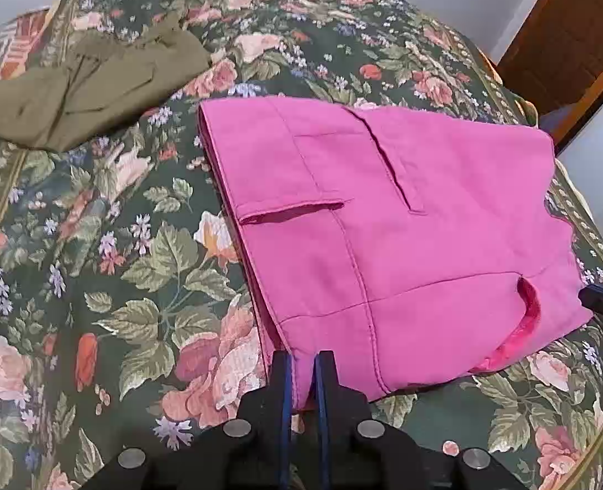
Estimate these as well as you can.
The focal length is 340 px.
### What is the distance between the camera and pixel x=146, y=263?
0.157 m

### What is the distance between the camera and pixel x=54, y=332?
0.189 m

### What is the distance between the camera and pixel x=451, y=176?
0.219 m

